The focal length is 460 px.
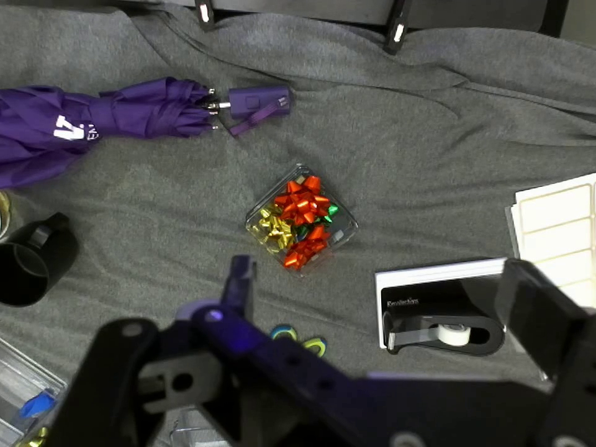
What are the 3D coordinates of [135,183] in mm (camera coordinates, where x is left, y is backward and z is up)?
(215, -605, 53)

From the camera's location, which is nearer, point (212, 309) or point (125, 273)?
point (212, 309)

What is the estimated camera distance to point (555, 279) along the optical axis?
0.685m

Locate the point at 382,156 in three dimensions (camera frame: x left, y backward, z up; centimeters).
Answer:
(-11.3, -61.2, 9.1)

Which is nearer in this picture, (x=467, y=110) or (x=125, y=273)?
(x=467, y=110)

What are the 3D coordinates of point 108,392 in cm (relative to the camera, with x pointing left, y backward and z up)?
(3.6, -8.7, -3.2)

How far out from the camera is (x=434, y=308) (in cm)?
62.2

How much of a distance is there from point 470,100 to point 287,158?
0.823 ft

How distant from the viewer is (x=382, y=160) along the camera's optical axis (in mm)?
614

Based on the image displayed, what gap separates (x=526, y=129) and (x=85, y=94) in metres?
0.560

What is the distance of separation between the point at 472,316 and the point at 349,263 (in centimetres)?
17.8

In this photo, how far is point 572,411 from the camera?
77mm

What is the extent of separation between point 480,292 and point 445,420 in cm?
63.1

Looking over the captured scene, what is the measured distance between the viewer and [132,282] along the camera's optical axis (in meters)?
0.652

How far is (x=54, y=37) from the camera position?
54.5 centimetres

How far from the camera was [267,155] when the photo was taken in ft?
1.974

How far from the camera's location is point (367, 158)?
61.1 centimetres

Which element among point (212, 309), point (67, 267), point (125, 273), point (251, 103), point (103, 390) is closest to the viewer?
point (103, 390)

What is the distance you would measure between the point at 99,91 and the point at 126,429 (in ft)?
1.864

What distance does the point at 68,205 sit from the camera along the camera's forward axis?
610 millimetres

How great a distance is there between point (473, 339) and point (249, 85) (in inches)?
17.95

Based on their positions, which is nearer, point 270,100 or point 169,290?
point 270,100

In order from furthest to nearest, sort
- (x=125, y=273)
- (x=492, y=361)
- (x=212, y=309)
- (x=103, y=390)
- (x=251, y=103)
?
1. (x=492, y=361)
2. (x=125, y=273)
3. (x=251, y=103)
4. (x=212, y=309)
5. (x=103, y=390)
